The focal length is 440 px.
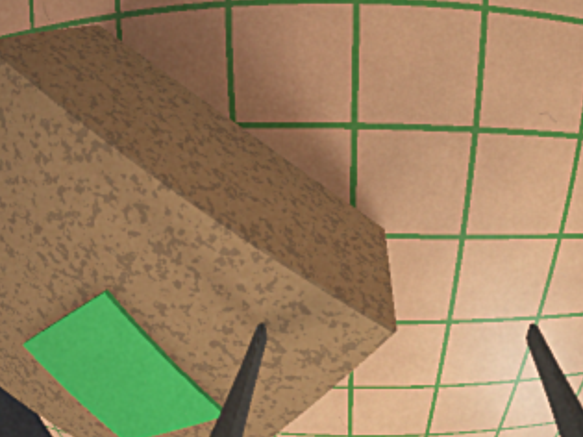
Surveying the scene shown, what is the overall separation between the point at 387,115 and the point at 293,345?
8.9 centimetres

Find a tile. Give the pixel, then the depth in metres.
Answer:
[121,371], 0.140 metres

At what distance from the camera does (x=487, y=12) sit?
13.2 centimetres

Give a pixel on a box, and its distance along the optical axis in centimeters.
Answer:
(154, 232), 11.4 centimeters

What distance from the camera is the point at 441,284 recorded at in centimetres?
18.5

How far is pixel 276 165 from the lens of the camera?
0.158m

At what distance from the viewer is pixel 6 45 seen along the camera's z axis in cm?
10.2

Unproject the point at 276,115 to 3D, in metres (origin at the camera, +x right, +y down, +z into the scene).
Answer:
(-0.006, -0.039, 0.162)

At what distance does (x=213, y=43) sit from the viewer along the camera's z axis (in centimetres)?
15.2

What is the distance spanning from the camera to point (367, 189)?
17.0 cm

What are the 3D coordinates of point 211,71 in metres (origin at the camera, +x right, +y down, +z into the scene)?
(-0.031, -0.055, 0.157)

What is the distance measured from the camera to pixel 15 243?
12.5 centimetres

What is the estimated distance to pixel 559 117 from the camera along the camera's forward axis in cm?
14.4
